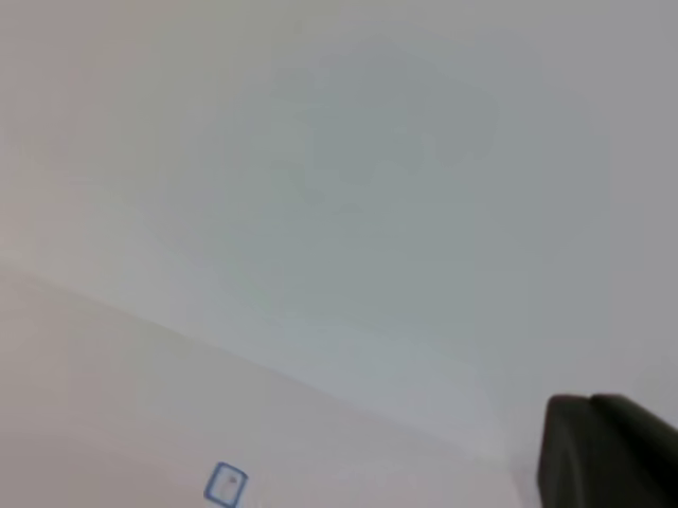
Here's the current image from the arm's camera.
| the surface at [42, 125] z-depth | 49.0 cm |
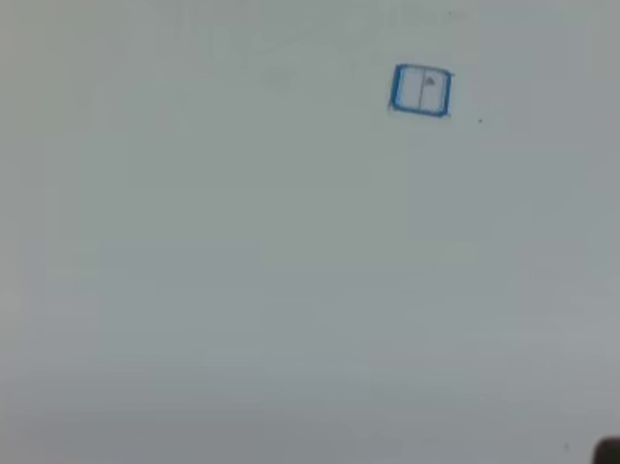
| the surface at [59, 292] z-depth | 33.2 cm |
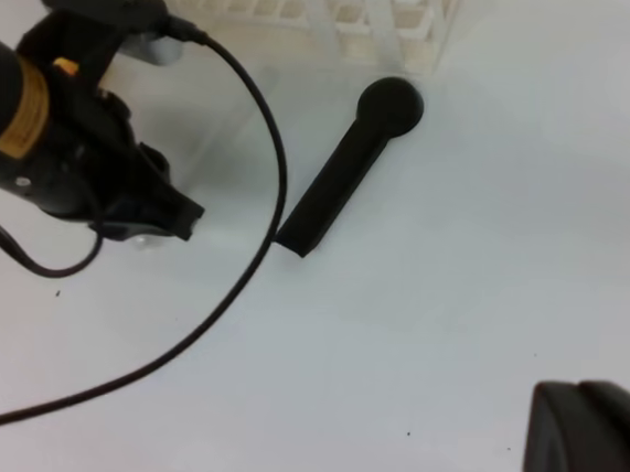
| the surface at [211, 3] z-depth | 45.2 cm |
